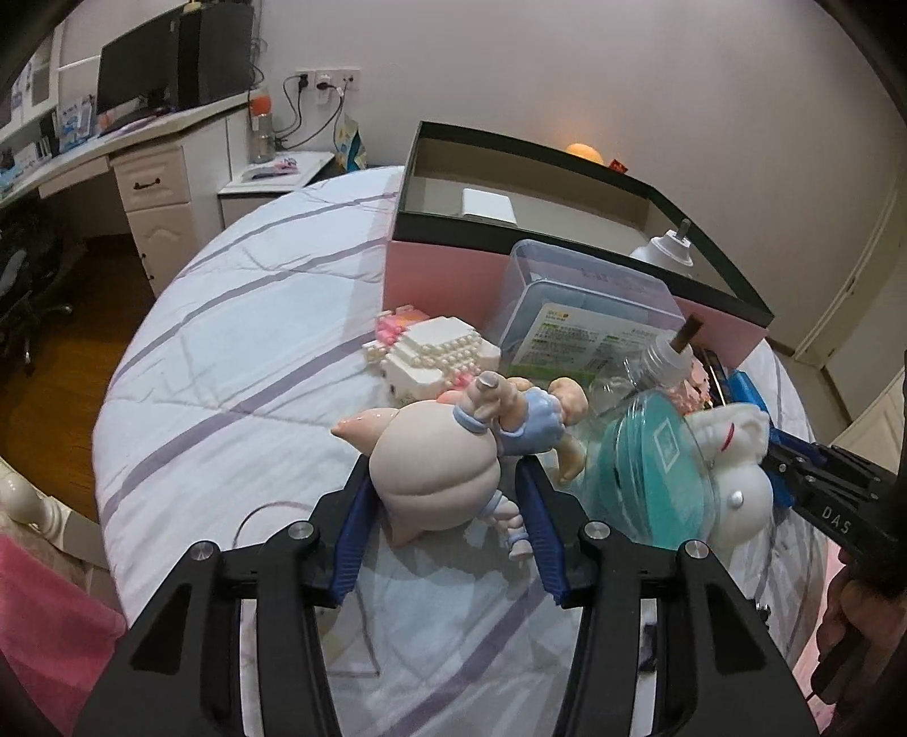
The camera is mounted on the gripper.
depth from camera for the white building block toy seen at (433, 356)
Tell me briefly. The white building block toy seen at (433, 356) sits about 12.9 cm away.
